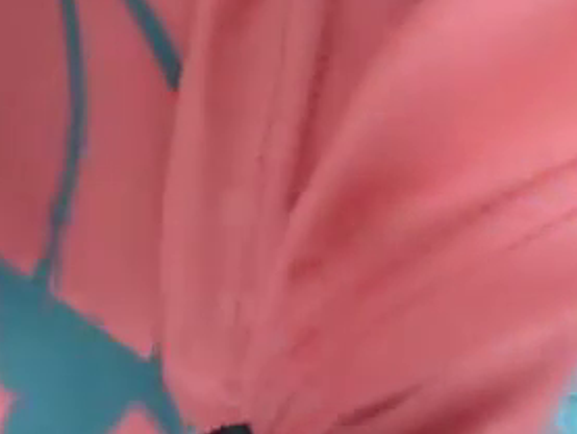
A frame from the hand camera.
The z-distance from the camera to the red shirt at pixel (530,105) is 12.6 cm.
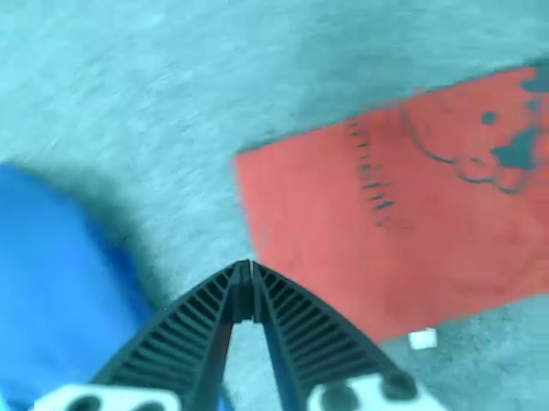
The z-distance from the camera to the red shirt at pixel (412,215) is 26.0 cm.
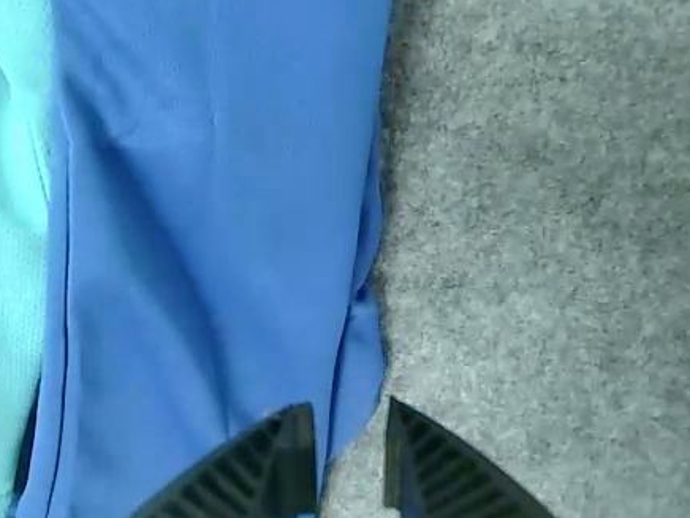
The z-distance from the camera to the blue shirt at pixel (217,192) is 18.3 cm.
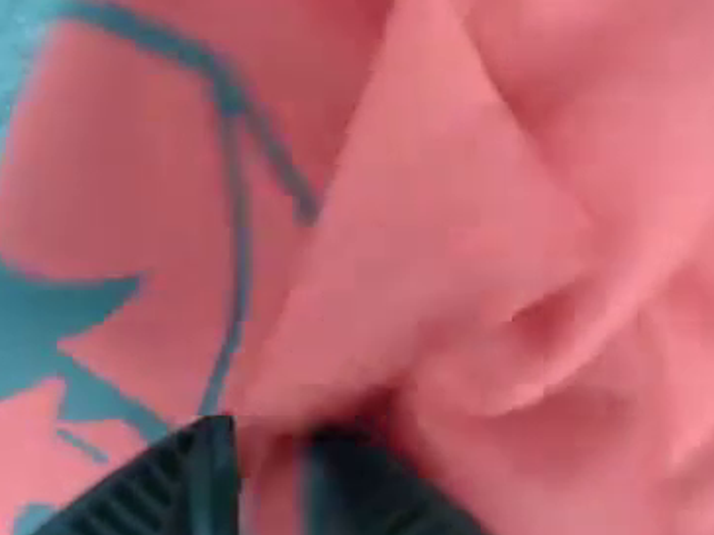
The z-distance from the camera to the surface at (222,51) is 13.6 cm.
